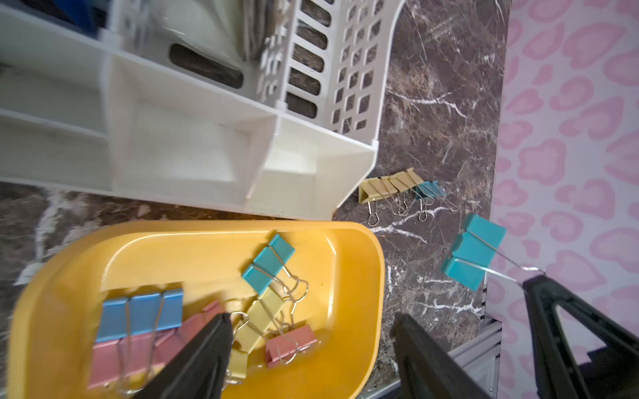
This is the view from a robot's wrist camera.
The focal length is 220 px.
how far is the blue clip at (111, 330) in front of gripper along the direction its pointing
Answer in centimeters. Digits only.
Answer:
3.9
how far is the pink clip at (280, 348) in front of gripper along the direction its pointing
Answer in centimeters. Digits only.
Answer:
7.4
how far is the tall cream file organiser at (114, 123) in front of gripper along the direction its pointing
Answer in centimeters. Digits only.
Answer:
5.5
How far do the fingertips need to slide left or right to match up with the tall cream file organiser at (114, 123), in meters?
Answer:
left: 0.100
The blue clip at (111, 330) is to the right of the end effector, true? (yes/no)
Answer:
No
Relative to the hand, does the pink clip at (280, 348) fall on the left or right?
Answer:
left
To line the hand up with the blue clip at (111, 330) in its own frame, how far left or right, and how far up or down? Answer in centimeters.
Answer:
left: 14.1, then down: 6.0
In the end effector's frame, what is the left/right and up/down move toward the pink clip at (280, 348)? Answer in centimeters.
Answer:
left: 3.1, then down: 13.8
